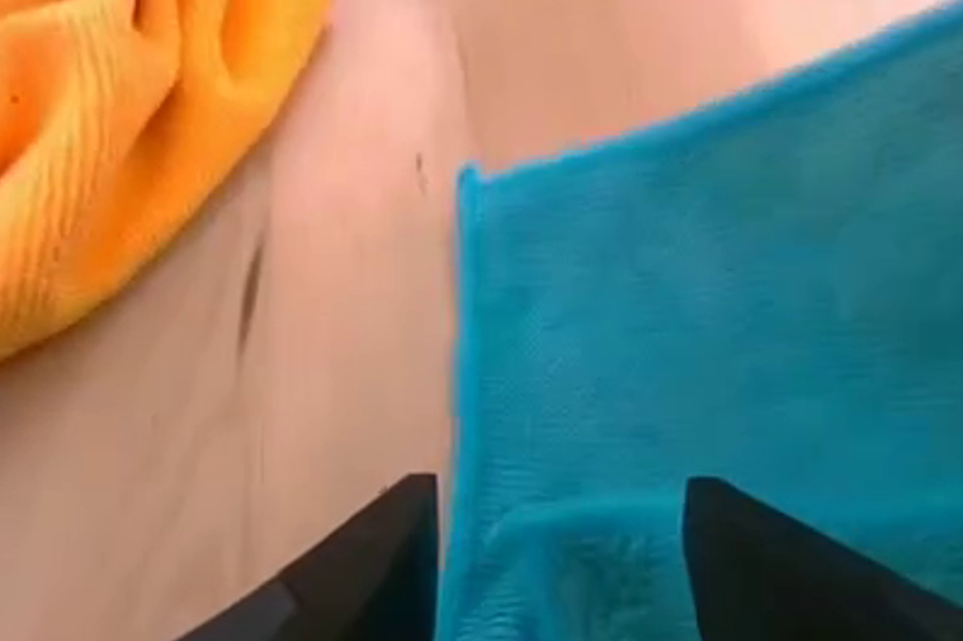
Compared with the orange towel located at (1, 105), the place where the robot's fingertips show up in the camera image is lower.
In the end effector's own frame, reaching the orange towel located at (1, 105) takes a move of 101 mm left, 54 mm up and 55 mm forward.
